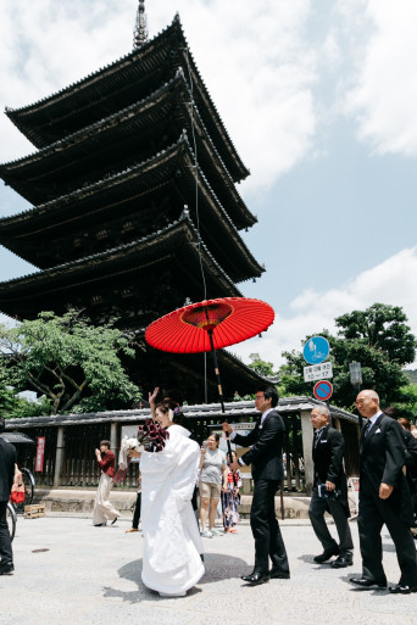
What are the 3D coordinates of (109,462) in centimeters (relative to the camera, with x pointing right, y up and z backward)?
(-204, -309, -839)

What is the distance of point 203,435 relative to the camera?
9847 millimetres

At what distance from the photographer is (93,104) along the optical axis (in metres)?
18.9

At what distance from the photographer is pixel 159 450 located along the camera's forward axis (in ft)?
12.0

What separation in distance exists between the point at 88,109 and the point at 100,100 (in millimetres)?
803

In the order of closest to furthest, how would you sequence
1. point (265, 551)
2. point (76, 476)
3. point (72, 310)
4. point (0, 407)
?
point (265, 551)
point (76, 476)
point (72, 310)
point (0, 407)

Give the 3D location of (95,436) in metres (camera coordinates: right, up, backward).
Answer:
(-2.93, -3.25, -10.63)

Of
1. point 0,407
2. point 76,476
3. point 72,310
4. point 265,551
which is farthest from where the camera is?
point 0,407

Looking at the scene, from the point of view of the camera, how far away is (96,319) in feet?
51.4

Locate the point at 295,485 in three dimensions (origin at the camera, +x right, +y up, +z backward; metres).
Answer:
(1.79, -3.57, -8.42)

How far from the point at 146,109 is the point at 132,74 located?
3.19 m

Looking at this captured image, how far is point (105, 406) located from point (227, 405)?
15.2 feet

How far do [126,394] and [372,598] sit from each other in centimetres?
980

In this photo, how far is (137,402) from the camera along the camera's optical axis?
12.5m

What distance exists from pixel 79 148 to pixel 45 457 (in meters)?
12.8

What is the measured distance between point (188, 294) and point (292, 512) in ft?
34.1

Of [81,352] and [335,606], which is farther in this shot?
[81,352]

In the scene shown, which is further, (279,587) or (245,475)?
(245,475)

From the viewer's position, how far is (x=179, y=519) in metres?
3.60

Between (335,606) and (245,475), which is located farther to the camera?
(245,475)

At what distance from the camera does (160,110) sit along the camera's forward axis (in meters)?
16.1

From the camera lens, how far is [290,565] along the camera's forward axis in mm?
4372

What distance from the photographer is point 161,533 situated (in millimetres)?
3530
